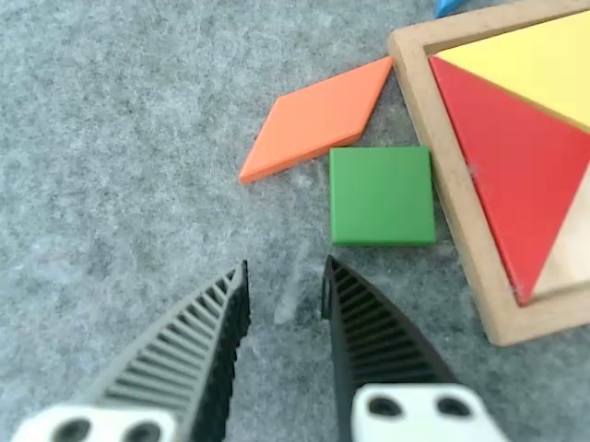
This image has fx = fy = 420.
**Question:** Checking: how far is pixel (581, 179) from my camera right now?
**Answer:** ~149 mm

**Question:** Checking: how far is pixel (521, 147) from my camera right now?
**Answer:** ~150 mm

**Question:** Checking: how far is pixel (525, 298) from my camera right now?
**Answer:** ~141 mm

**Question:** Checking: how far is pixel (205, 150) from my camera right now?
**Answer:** ~160 mm

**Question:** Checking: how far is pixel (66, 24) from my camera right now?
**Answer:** ~170 mm

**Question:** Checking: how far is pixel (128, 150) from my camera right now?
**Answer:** ~160 mm

